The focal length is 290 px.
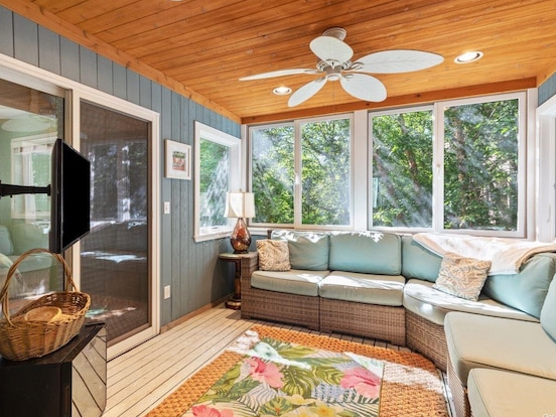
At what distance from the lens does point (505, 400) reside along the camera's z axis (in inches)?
47.1

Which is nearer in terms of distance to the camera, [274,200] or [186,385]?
[186,385]

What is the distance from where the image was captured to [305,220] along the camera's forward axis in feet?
13.2

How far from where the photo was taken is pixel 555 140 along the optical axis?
2834 mm

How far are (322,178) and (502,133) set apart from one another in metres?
1.96

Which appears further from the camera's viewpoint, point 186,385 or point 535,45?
point 535,45

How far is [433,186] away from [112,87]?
3356 millimetres

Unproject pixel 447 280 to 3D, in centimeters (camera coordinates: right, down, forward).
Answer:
(143, 61, 255)

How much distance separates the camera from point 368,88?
2273 mm

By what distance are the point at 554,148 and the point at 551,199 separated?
1.57ft

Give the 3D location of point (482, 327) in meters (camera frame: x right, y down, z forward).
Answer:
(1.23, 0.72, 1.83)

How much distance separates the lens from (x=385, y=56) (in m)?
1.84

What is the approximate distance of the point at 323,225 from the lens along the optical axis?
3.93m

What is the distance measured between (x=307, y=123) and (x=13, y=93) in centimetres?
308

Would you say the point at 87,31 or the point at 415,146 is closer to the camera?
the point at 87,31

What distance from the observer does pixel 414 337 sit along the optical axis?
252 centimetres

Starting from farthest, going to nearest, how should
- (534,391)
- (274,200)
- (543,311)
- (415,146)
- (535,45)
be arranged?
(274,200), (415,146), (535,45), (543,311), (534,391)

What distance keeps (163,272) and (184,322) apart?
25.1 inches

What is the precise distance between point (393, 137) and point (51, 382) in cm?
371

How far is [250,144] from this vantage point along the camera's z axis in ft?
14.1

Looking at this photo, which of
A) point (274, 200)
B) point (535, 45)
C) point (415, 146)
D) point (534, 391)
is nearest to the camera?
point (534, 391)

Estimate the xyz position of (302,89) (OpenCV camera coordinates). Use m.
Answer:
(0.19, -0.96, 2.36)

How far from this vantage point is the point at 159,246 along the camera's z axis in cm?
276
